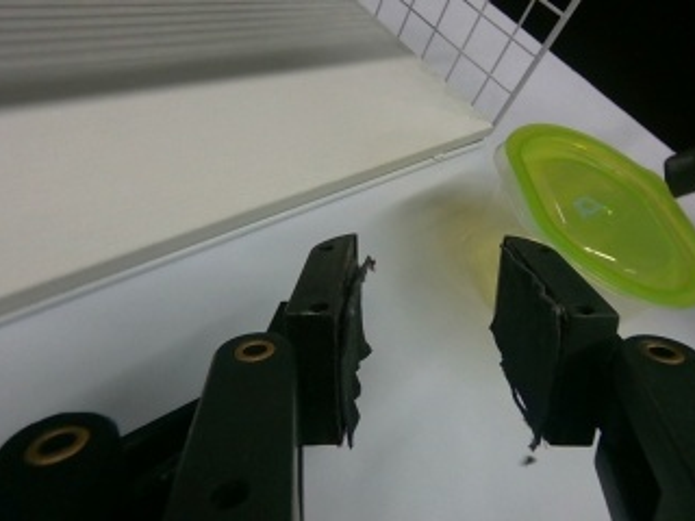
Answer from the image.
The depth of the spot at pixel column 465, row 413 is 18.3 cm.
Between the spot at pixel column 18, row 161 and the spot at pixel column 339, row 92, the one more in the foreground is the spot at pixel column 18, row 161.
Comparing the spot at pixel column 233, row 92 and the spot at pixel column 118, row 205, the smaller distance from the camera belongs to the spot at pixel column 118, row 205.
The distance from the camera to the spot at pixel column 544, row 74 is 42.9 cm.
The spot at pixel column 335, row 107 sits 25.3 cm from the camera.
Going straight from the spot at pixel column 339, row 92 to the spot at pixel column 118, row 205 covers 13.9 cm.
